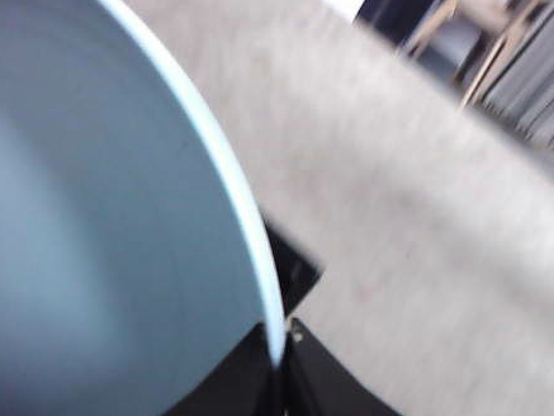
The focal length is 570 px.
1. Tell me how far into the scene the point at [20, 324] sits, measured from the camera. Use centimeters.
16.9 centimeters
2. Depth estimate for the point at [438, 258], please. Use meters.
0.522 meters
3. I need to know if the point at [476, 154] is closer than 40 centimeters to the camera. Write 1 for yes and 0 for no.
0
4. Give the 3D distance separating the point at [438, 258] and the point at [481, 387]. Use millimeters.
132 millimeters
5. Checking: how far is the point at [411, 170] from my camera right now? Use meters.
0.617 meters
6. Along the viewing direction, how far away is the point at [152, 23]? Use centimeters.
58.5 centimeters
